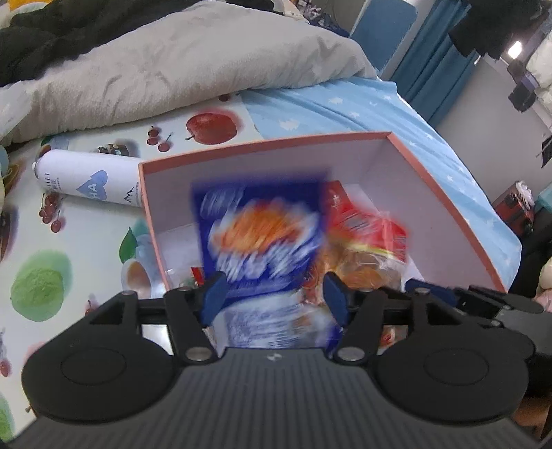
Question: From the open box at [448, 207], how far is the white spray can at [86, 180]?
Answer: Roughly 46.4 centimeters.

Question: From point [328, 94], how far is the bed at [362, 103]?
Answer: Roughly 10.6 centimeters.

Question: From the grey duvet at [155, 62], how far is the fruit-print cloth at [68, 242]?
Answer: Roughly 34.5 centimeters.

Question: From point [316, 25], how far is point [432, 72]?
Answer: Roughly 110.0 centimeters.

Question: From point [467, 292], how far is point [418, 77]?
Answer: Roughly 233.4 centimeters.

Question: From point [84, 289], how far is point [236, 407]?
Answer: Roughly 27.9 centimeters.

